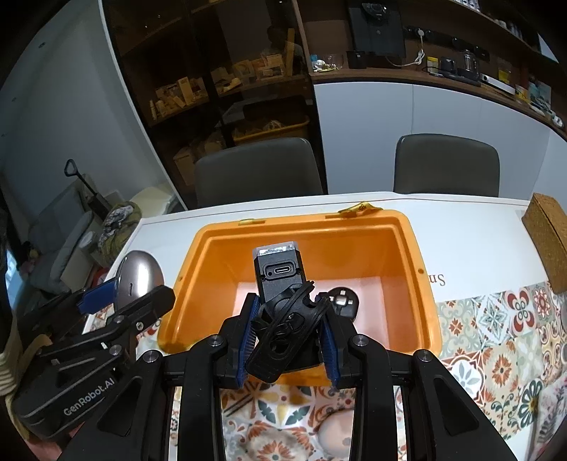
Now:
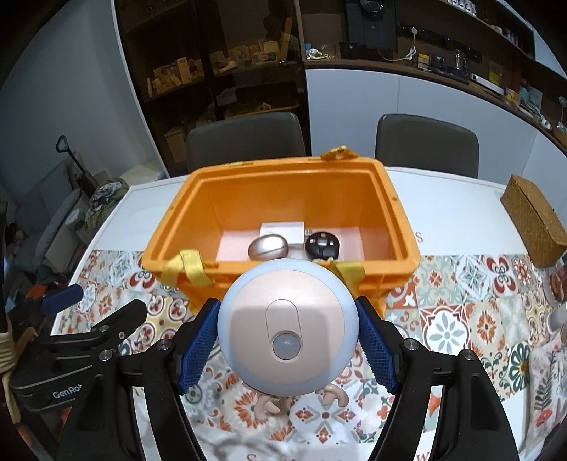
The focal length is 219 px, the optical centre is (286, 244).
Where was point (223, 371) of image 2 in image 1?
[245, 425]
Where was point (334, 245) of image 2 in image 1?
[353, 304]
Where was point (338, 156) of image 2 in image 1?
[359, 212]
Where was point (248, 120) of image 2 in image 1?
[257, 148]
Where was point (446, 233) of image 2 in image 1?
[469, 271]
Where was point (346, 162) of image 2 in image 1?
[368, 218]
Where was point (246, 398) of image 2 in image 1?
[267, 449]
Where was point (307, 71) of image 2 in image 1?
[316, 86]
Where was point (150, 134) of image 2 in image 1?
[158, 158]
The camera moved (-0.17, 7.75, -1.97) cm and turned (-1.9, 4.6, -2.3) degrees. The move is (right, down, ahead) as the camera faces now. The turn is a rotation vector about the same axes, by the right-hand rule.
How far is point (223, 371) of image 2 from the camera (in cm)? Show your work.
In image 1: (245, 425)
Lens distortion: too large to triangulate
Depth ≈ 25.9 cm
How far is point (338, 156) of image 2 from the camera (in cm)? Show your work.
In image 1: (359, 212)
Lens distortion: too large to triangulate
Depth ≈ 28.9 cm
